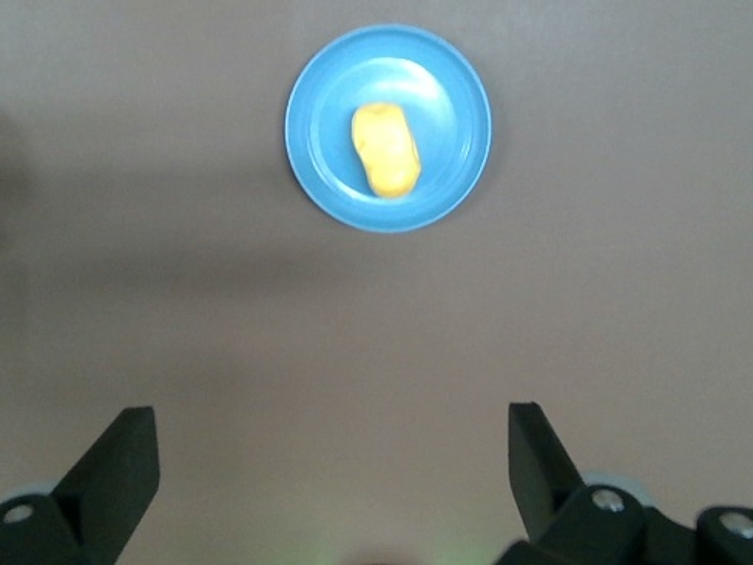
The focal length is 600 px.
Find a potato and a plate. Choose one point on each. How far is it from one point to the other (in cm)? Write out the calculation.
Potato: pixel (388, 148), depth ≈ 54.6 cm
Plate: pixel (452, 124), depth ≈ 58.4 cm
Gap in the image plane ≈ 7.0 cm
Depth gap = 58.4 − 54.6 = 3.8 cm
Distance = √(gap in the image plane² + depth gap²) = √(7.0² + 3.8²) = 8.0 cm
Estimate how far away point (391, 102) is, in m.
0.583
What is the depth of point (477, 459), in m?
0.656
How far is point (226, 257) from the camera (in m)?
0.620
